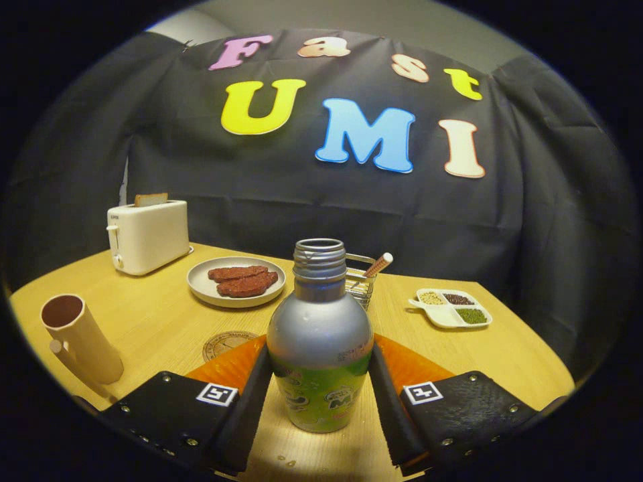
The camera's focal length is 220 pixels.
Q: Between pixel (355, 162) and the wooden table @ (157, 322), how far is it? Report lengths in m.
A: approx 0.689 meters
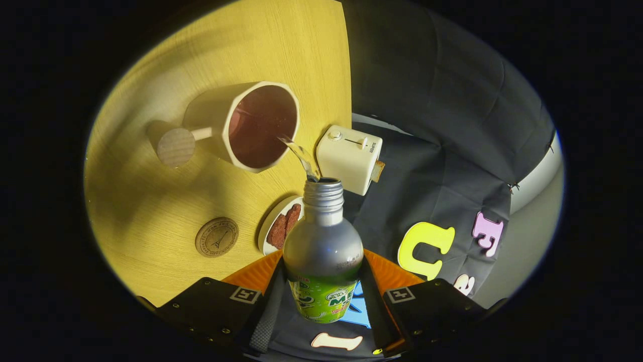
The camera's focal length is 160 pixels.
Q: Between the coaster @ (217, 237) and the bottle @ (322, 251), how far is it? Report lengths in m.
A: approx 0.227 meters
